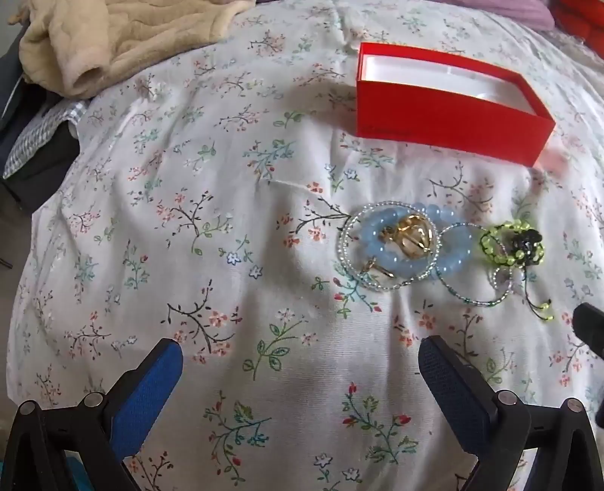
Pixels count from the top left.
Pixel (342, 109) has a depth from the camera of 0.229 m.
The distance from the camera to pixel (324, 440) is 0.129 m.
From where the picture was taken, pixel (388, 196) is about 0.190 m away.
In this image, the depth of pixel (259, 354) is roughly 0.154 m.
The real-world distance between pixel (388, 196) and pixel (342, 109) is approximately 0.103 m.
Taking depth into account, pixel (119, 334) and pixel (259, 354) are 0.116 m apart.
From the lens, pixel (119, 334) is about 0.172 m away.
